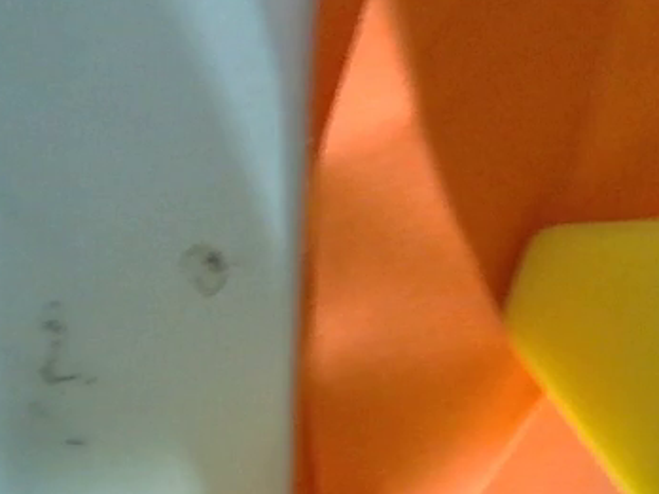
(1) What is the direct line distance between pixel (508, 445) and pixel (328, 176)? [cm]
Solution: 5.0 centimeters
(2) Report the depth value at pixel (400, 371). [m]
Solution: 0.088 meters
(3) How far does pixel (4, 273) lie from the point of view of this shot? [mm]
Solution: 65 millimeters
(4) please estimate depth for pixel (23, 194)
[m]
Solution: 0.065 meters
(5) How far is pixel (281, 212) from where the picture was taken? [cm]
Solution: 7.7 centimeters
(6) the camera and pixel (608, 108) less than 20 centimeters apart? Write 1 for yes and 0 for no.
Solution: 1
